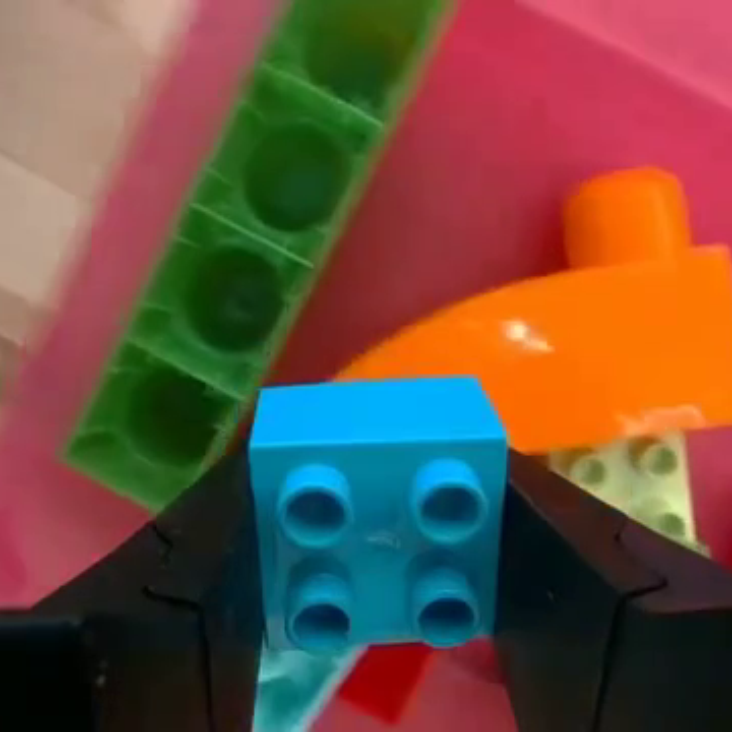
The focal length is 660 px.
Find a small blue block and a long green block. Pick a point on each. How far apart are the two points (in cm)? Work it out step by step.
Small blue block: at (377, 507), depth ≈ 8.5 cm
Long green block: at (261, 265), depth ≈ 15.0 cm
Offset in the image plane ≈ 4.5 cm
Depth offset = 15.0 - 8.5 = 6.5 cm
Straight-line distance = √(offset in the image plane² + depth offset²) = √(4.5² + 6.5²) = 7.9 cm
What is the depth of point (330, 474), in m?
0.08
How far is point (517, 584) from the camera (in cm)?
8.1
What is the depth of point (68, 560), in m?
0.19
